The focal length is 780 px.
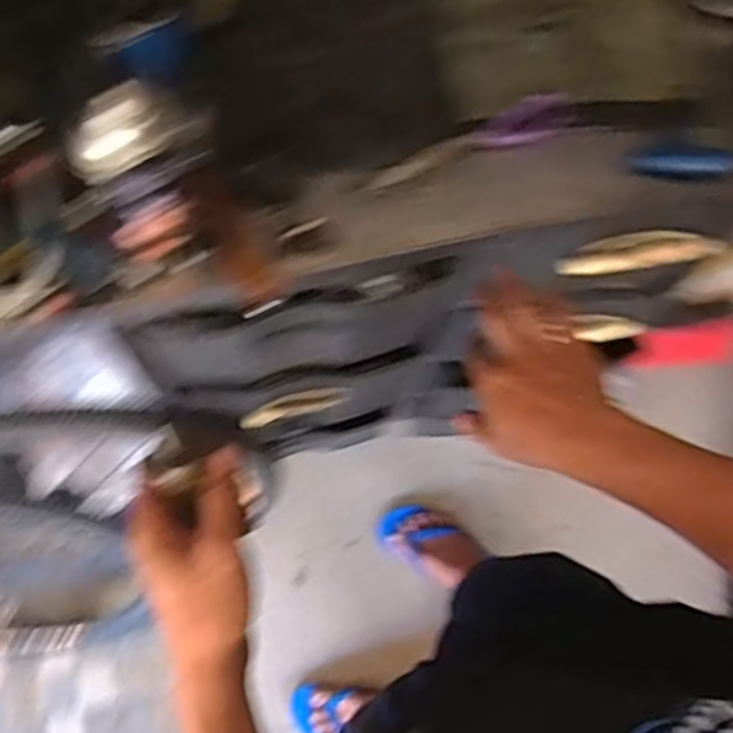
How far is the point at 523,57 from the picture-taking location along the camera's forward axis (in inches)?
30.55

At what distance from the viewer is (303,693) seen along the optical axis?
4.486ft

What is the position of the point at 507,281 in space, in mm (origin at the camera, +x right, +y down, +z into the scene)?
(108, -67, 646)

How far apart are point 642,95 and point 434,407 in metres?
0.69

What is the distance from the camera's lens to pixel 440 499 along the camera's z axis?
1451 mm

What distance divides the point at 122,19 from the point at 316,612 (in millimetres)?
1065

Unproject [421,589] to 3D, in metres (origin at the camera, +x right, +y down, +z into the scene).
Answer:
(0.089, 0.398, 1.403)

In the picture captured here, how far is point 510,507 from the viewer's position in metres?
1.42

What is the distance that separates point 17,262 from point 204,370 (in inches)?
13.45

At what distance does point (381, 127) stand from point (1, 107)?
1.064 feet

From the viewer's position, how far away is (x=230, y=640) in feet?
1.38

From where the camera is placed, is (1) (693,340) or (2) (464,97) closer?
(2) (464,97)

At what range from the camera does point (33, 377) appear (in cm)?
114.1

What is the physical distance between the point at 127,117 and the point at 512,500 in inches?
41.84

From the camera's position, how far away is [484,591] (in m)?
0.80

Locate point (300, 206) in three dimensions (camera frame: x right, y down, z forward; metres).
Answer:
(-0.062, -0.140, 0.688)

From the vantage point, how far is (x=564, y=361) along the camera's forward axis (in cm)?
62.5

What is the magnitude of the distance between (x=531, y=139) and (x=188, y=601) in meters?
0.52

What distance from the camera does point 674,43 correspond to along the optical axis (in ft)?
2.52
